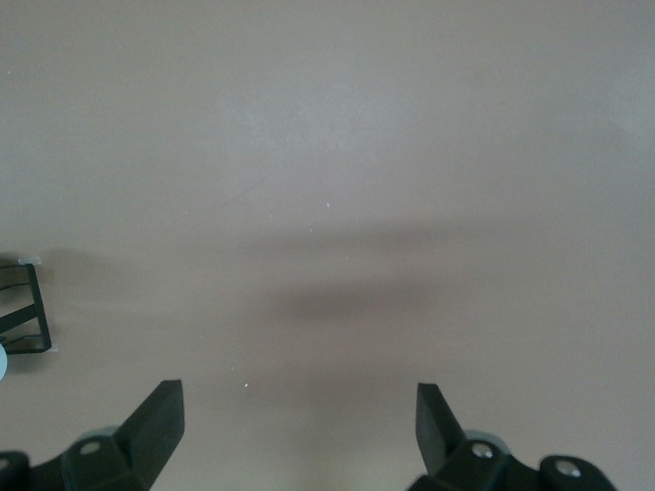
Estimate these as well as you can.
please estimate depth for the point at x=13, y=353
From the lens, the point at x=13, y=353 is about 57.9 centimetres away.

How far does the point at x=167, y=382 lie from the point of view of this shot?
Along the camera's viewing axis, the point at x=167, y=382 is 15.0 centimetres out.

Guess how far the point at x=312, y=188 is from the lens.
In this image, the depth of the point at x=312, y=188 is roughly 54.5 centimetres.

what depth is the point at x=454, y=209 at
In camera coordinates, the point at x=454, y=209 has a depth of 55.2 centimetres.

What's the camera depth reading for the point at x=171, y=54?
The camera sees the point at x=171, y=54 at a depth of 51.2 centimetres.

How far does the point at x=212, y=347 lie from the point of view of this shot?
The point at x=212, y=347 has a depth from the camera of 58.6 centimetres.

